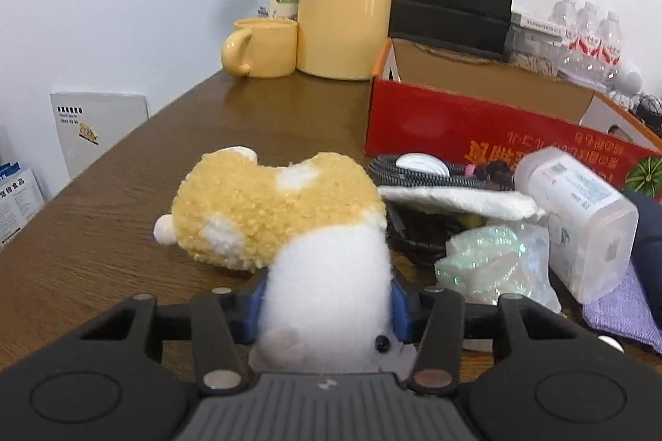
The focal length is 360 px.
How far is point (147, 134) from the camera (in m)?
0.326
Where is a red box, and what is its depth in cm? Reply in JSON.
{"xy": [450, 106], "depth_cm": 27.0}
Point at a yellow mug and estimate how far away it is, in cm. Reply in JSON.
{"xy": [262, 44], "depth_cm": 46.9}
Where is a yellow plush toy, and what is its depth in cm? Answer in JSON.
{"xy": [235, 210], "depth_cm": 13.2}
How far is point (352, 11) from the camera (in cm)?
45.7
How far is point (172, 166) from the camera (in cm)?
27.8
